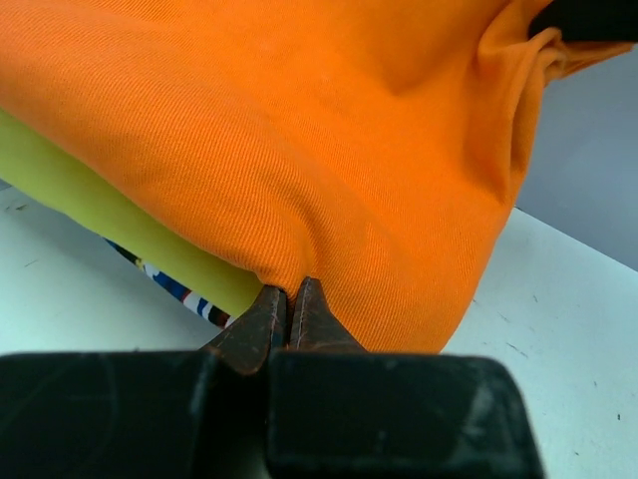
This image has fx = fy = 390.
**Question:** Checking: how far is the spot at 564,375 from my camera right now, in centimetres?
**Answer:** I'd say 25.1 cm.

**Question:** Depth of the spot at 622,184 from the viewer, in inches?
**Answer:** I'd say 15.3 in.

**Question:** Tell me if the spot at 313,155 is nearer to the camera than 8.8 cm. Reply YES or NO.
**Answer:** NO.

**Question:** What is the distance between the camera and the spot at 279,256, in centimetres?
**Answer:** Roughly 13.4 cm from the viewpoint.

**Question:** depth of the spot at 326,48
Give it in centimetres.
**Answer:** It's roughly 25.5 cm from the lens.

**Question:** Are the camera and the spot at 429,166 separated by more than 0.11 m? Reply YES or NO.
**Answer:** YES.

